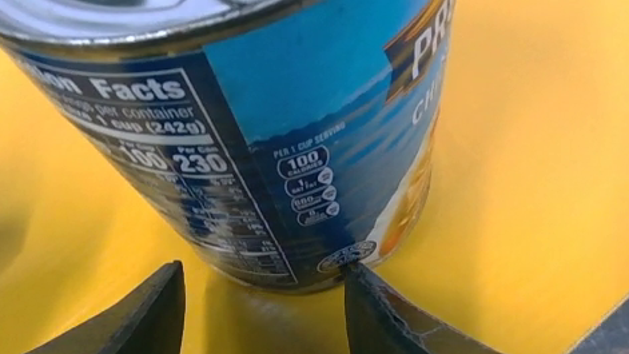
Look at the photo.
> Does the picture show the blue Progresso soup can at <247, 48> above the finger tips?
yes
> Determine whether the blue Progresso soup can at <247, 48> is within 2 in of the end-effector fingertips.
no
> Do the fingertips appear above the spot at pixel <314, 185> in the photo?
no
